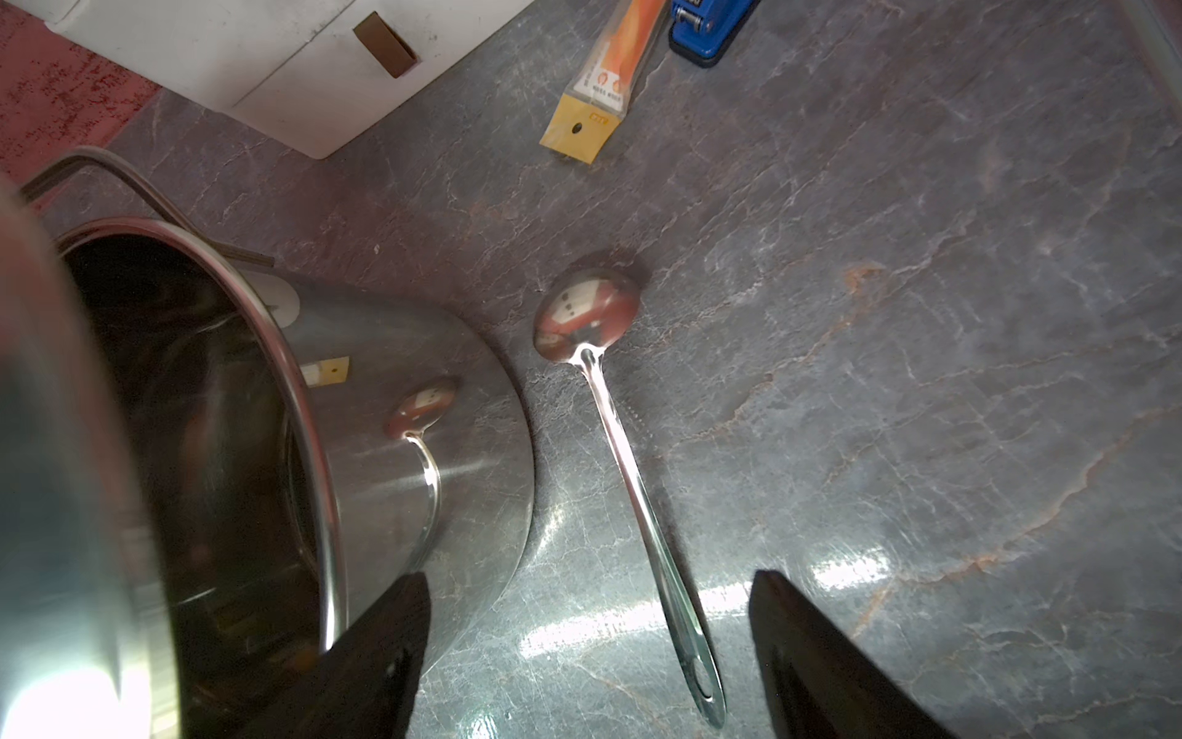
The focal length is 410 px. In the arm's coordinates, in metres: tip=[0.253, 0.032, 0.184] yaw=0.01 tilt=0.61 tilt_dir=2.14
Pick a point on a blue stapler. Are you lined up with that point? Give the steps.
Blue stapler: pixel (716, 32)
Spot straight below the gripper: (683, 462)
Offset right in the picture: about 0.021 m
Offset up in the picture: about 0.241 m
Picture right, in the arm's axes = (cos(yaw), sin(yaw)) = (cos(0.01), sin(0.01)) = (1.000, 0.010)
Picture up, in the arm's axes = (-sin(yaw), cos(yaw)) = (-0.010, 1.000)
Move = offset right * picture right + offset up * picture up = 0.021 * (1.000, 0.010) + 0.241 * (-0.010, 1.000) = (0.019, 0.241) m
Goal = tip + move = (0.253, 0.032) + (0.019, 0.241) = (0.272, 0.273) m
Distance to move = sqrt(0.019^2 + 0.241^2) = 0.242 m
Lined up (within 0.02 m)? 0.242 >= 0.02, so no
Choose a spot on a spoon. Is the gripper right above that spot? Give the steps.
Spoon: pixel (588, 309)
Spot straight below the gripper: (683, 462)
Offset right in the picture: about -0.050 m
Offset up in the picture: about 0.087 m
Picture right, in the arm's axes = (cos(yaw), sin(yaw)) = (cos(0.01), sin(0.01)) = (1.000, 0.010)
Picture up, in the arm's axes = (-sin(yaw), cos(yaw)) = (-0.010, 1.000)
Move = offset right * picture right + offset up * picture up = -0.050 * (1.000, 0.010) + 0.087 * (-0.010, 1.000) = (-0.051, 0.086) m
Goal = tip + move = (0.253, 0.032) + (-0.051, 0.086) = (0.202, 0.118) m
Distance to move = sqrt((-0.051)^2 + 0.086^2) = 0.100 m
Lined up (within 0.02 m)? 0.100 >= 0.02, so no
